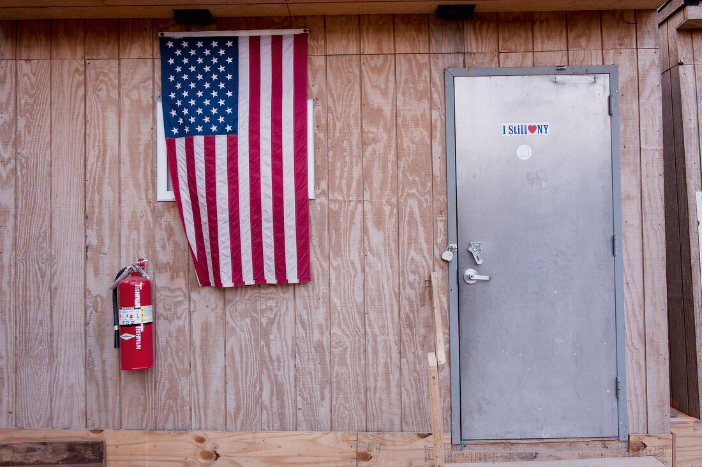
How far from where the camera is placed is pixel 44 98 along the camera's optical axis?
295 cm

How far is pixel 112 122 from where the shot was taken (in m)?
2.94

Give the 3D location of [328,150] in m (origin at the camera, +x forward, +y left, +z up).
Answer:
(2.90, 0.14, 0.53)

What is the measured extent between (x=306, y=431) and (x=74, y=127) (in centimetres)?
247

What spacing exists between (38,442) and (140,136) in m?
2.05

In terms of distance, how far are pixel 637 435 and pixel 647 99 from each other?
6.97 ft

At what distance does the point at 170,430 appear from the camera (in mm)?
2859

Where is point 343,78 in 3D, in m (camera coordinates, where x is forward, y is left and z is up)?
(2.91, 0.05, 1.00)

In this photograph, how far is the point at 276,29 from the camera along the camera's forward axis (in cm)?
291

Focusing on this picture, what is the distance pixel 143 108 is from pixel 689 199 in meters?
3.68

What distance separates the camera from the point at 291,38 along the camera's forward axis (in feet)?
9.55

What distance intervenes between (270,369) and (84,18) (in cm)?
258

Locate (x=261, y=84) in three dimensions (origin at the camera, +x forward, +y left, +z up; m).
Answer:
(2.89, 0.57, 0.95)

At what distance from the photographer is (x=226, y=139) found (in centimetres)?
288

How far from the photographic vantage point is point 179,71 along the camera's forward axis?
290 centimetres

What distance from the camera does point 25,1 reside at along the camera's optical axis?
269 cm

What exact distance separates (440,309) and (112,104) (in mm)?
2483

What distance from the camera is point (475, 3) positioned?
275 cm
